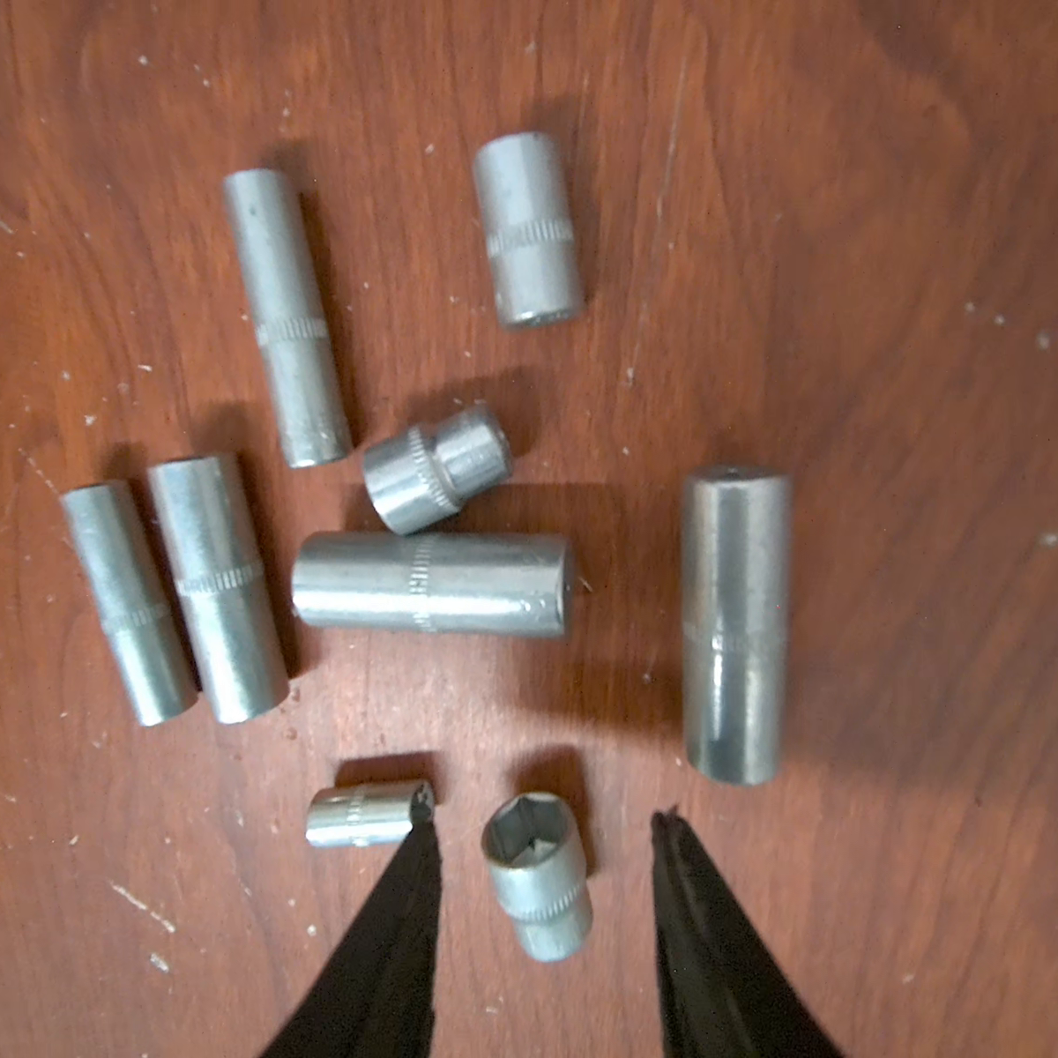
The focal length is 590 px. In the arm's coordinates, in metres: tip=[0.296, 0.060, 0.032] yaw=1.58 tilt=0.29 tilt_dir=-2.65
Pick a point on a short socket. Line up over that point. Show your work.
Short socket: at (532, 843)
Spot straight below the gripper: (579, 774)
Gap right in the picture ≈ -0.007 m
Gap up in the picture ≈ -0.006 m
Picture right, in the arm's axes = (cos(yaw), sin(yaw)) = (cos(1.58), sin(1.58)) = (-0.009, 1.000)
Picture up, in the arm's axes = (-sin(yaw), cos(yaw)) = (-1.000, -0.009)
Move = gap right * picture right + gap up * picture up = -0.007 * (-0.009, 1.000) + (-0.006) * (-1.000, -0.009) = (0.006, -0.007) m
Goal = tip + move = (0.296, 0.060) + (0.006, -0.007) = (0.302, 0.053) m
Length of the move = sqrt(0.006^2 + (-0.007)^2) = 0.009 m
Already lined up (within 0.02 m)? 0.009 < 0.02, so yes
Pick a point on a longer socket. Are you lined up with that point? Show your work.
Longer socket: at (215, 563)
Spot straight below the gripper: (579, 774)
Gap right in the picture ≈ -0.066 m
Gap up in the picture ≈ 0.040 m
Picture right, in the arm's axes = (cos(yaw), sin(yaw)) = (cos(1.58), sin(1.58)) = (-0.009, 1.000)
Picture up, in the arm's axes = (-sin(yaw), cos(yaw)) = (-1.000, -0.009)
Move = gap right * picture right + gap up * picture up = -0.066 * (-0.009, 1.000) + 0.040 * (-1.000, -0.009) = (-0.039, -0.066) m
Goal = tip + move = (0.296, 0.060) + (-0.039, -0.066) = (0.257, -0.006) m
Length of the move = sqrt((-0.039)^2 + (-0.066)^2) = 0.077 m
Lined up (within 0.02 m)? 0.077 >= 0.02, so no
